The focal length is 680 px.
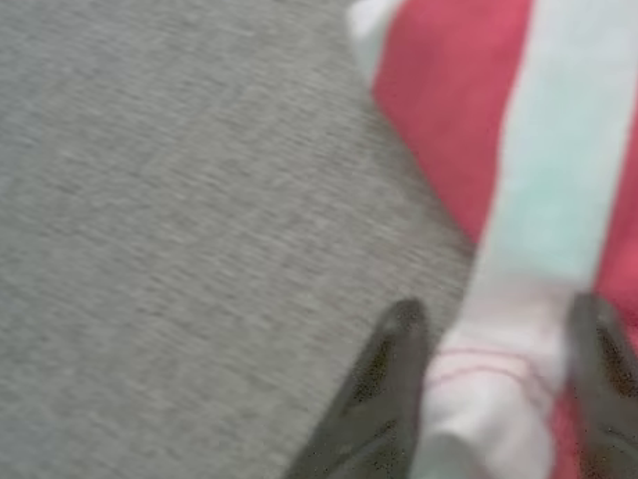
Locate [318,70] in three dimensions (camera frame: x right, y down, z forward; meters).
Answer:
(0.000, -0.033, 0.138)

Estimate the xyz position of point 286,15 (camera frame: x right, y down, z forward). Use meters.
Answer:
(-0.006, -0.046, 0.148)

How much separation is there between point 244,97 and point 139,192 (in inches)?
1.03

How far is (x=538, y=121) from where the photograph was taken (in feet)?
0.355

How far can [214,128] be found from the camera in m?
0.135

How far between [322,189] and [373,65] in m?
0.026

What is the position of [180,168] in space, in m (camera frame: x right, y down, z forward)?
(-0.023, -0.012, 0.131)

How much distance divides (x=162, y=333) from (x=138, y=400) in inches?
0.42

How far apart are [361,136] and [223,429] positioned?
0.055 m

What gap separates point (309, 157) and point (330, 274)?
0.95 inches

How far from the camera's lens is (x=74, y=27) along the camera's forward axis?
6.18 inches

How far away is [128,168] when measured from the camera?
0.134m

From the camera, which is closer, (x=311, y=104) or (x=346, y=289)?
(x=346, y=289)

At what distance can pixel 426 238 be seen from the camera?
4.45 inches

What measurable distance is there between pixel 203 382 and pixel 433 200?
0.153 feet

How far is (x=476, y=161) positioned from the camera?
11.7 centimetres

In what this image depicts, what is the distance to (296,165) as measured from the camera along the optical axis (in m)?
0.126

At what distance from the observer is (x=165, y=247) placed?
0.405 ft

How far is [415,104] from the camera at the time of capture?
0.406 ft
